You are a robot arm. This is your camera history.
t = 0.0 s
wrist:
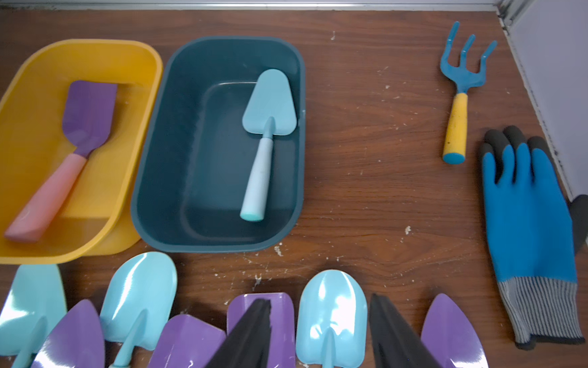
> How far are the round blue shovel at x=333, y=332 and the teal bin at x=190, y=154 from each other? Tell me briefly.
Close to 10.5 in.
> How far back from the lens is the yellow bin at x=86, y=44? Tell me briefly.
Looks like 11.9 in.
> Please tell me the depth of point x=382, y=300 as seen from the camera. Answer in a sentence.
I'd estimate 3.3 in.
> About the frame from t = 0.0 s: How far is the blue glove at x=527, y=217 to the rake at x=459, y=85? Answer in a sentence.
It comes to 7.9 in.
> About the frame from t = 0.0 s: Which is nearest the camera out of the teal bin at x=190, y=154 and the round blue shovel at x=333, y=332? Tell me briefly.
The round blue shovel, it seems.
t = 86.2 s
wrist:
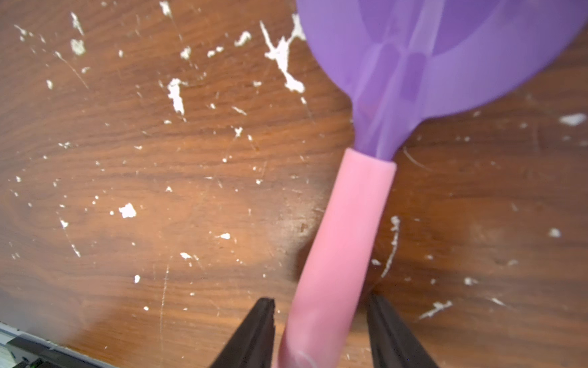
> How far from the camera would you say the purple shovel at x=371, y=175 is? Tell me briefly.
About 2.8 in.
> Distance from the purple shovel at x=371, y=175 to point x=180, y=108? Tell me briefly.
About 4.1 in, straight-line.
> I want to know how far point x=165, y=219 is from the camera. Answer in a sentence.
I'd say 5.8 in.
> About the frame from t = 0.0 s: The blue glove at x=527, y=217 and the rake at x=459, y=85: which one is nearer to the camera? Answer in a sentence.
That's the blue glove.
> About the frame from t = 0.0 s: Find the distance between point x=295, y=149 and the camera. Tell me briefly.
Around 12.3 in.
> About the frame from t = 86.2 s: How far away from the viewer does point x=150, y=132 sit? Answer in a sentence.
It's about 5.3 in away.
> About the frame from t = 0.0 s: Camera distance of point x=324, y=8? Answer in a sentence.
It's 16.5 in away.
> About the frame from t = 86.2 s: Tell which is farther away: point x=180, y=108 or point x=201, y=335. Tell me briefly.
Point x=201, y=335.
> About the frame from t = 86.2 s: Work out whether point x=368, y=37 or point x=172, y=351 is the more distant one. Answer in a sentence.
Point x=172, y=351 is farther.
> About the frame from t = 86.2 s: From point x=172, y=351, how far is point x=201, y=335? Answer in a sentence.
They're about 1.6 in apart.
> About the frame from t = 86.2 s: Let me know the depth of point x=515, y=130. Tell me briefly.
Roughly 2.5 in.
